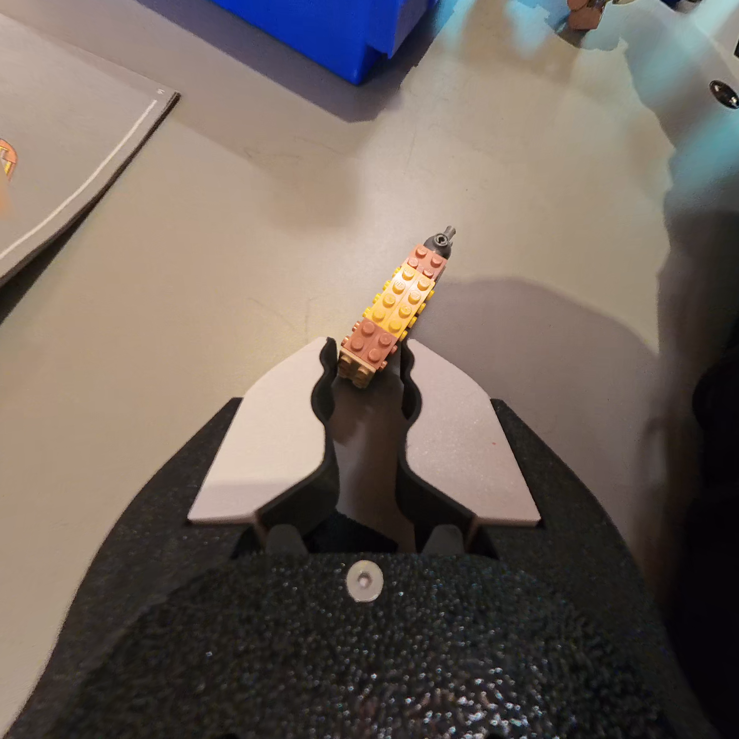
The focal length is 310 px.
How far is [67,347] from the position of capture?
128 millimetres

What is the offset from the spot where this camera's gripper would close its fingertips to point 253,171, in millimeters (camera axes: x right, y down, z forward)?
(-62, -96, 26)

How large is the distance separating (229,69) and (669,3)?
0.47 meters

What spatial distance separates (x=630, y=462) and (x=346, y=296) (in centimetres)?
17.8

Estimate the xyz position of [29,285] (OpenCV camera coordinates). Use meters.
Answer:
(-0.144, -0.036, 0.131)

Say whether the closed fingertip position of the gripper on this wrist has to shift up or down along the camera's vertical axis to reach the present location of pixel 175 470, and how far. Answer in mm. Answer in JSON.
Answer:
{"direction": "down", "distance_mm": 34}

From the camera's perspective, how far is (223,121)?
0.17 meters

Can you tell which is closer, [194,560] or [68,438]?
[194,560]

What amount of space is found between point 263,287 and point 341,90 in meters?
0.15

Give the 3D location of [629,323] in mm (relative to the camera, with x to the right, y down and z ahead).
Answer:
(164, -29, 196)

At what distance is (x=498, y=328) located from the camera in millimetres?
175

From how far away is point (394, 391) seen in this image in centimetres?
15.3

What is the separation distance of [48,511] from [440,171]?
0.25m

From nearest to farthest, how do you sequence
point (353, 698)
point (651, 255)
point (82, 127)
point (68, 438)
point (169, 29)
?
point (353, 698), point (68, 438), point (82, 127), point (169, 29), point (651, 255)

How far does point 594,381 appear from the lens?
178mm

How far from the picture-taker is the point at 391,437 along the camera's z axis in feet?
0.48

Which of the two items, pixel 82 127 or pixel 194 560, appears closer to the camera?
pixel 194 560

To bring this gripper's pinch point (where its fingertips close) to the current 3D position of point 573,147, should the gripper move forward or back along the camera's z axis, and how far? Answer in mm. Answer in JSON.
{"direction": "forward", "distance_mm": 87}

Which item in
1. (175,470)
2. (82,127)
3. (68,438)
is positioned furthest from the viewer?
(82,127)

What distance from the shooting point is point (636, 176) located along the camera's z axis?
235mm

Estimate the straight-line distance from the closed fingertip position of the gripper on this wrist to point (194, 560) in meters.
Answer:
0.10

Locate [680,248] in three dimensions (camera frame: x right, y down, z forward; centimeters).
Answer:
(22.5, -8.7, 22.4)

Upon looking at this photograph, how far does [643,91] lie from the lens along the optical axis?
267 mm

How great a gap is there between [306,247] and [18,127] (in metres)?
0.14

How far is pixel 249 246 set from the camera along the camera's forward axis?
0.16 m

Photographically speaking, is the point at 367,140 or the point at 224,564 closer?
the point at 224,564

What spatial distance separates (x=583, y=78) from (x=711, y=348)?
23.6cm
